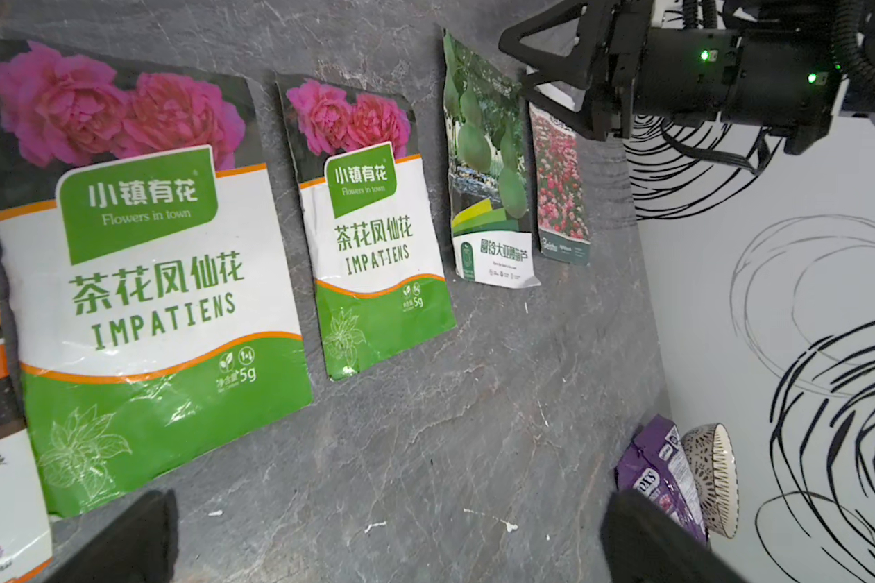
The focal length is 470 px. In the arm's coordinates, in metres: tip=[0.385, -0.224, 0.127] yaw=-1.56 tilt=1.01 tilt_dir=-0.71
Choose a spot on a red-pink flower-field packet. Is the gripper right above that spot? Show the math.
Red-pink flower-field packet: at (126, 191)
Where the gripper would land: (162, 435)
Gap right in the image ≈ -0.023 m
Gap up in the image ≈ 0.083 m
Image right, in the arm's axes = (cos(yaw), sin(yaw)) = (cos(-1.56), sin(-1.56)) = (0.011, -1.000)
Image up, in the arm's axes = (-sin(yaw), cos(yaw)) = (1.000, 0.011)
Move = gap right * image right + gap up * image up = -0.023 * (0.011, -1.000) + 0.083 * (1.000, 0.011) = (0.083, 0.024) m
New position = tip + move = (0.385, -0.224) + (0.083, 0.024) = (0.468, -0.200) m
Distance to move = sqrt(0.083^2 + 0.024^2) = 0.086 m
Lined up (within 0.02 m)? 0.086 >= 0.02, so no
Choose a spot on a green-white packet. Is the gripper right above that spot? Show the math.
Green-white packet: at (381, 290)
Where the gripper would land: (162, 435)
Gap right in the image ≈ 0.112 m
Gap up in the image ≈ 0.060 m
Image right, in the arm's axes = (cos(yaw), sin(yaw)) = (cos(-1.56), sin(-1.56)) = (0.011, -1.000)
Image up, in the arm's axes = (-sin(yaw), cos(yaw)) = (1.000, 0.011)
Move = gap right * image right + gap up * image up = 0.112 * (0.011, -1.000) + 0.060 * (1.000, 0.011) = (0.061, -0.111) m
New position = tip + move = (0.385, -0.224) + (0.061, -0.111) = (0.446, -0.335) m
Distance to move = sqrt(0.061^2 + (-0.111)^2) = 0.127 m
Lined up (within 0.02 m)? 0.127 >= 0.02, so no
